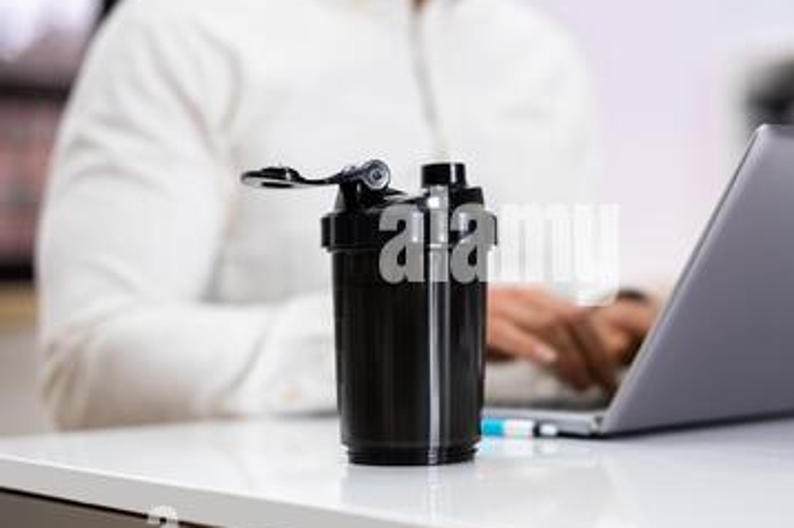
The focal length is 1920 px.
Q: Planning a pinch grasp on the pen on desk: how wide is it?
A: 1.0 cm
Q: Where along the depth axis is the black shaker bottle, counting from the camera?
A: 104.9 cm
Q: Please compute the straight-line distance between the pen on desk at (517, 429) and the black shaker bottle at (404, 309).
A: 21.2 cm
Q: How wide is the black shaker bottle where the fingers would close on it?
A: 8.4 cm
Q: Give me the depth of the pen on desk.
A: 123.4 cm
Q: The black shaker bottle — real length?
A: 16.8 cm
